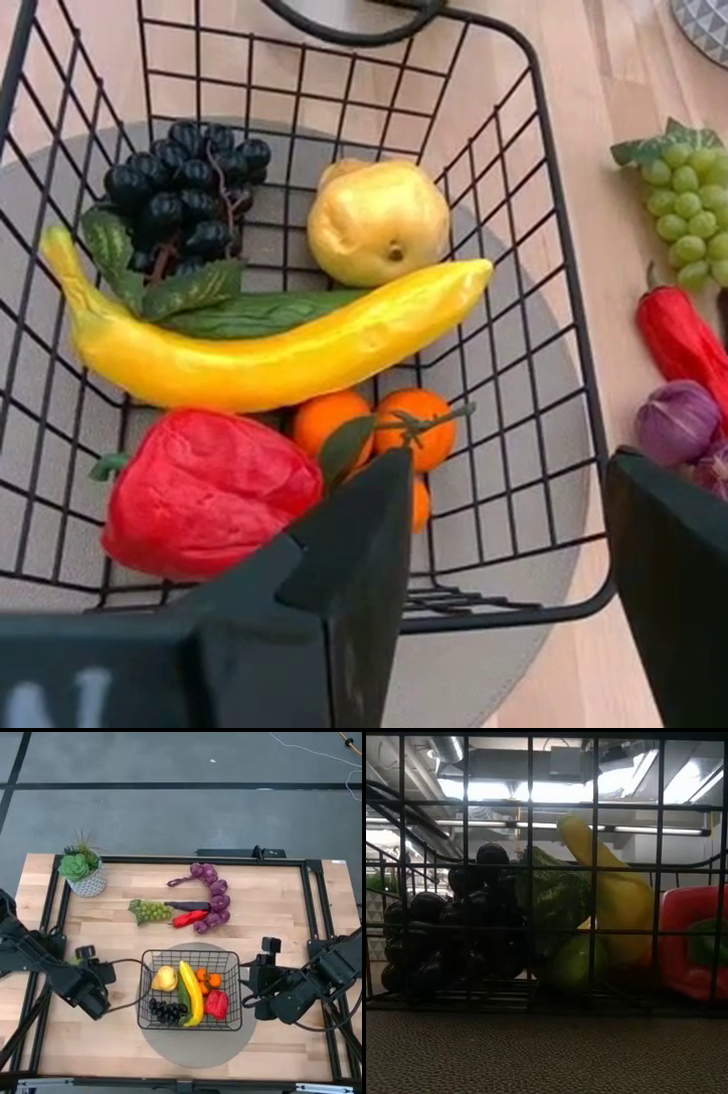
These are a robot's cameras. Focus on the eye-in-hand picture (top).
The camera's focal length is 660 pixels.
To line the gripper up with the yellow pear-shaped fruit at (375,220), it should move 4.9 centimeters left and 0.6 centimeters up.
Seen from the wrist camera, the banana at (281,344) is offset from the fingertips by 8.2 centimeters left.
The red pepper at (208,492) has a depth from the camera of 25.1 centimeters.
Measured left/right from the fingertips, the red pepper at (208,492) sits 10.3 centimeters left.
